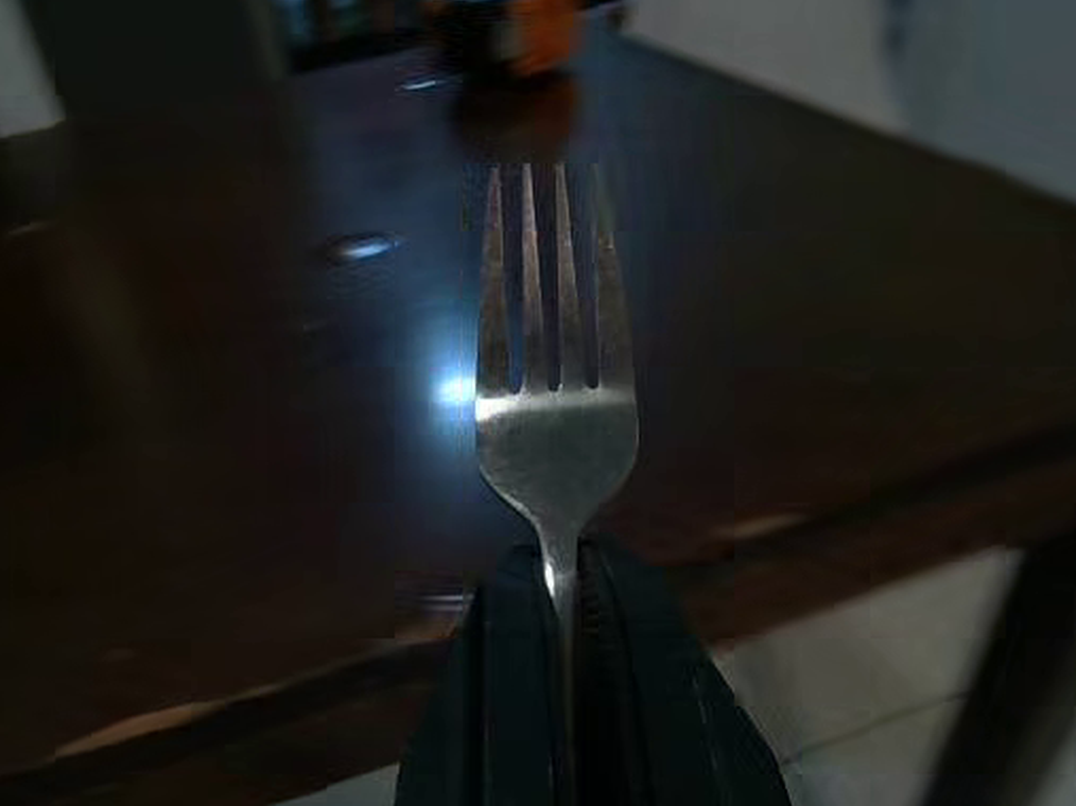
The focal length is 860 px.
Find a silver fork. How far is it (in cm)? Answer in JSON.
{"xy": [554, 437], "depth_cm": 11.8}
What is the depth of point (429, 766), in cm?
7.4
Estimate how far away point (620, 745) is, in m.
0.07
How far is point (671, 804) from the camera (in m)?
0.07
